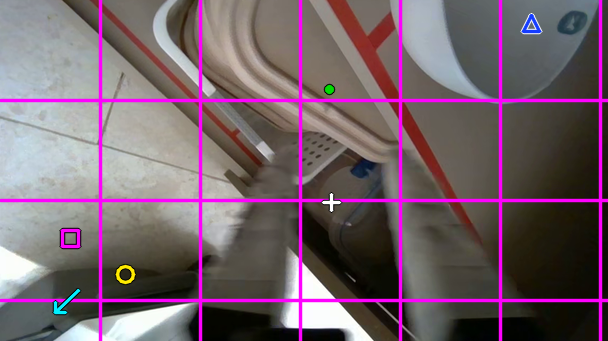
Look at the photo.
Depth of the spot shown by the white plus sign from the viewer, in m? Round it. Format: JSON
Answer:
{"result_m": 0.53}
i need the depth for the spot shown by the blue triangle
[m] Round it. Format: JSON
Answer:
{"result_m": 0.18}
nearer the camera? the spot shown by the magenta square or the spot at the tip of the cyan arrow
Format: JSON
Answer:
{"result": "spot at the tip of the cyan arrow"}
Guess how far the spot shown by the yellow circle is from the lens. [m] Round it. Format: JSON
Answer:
{"result_m": 0.61}
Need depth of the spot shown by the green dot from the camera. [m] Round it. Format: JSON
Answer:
{"result_m": 0.29}
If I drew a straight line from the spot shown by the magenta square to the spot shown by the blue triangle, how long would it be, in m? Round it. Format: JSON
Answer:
{"result_m": 0.69}
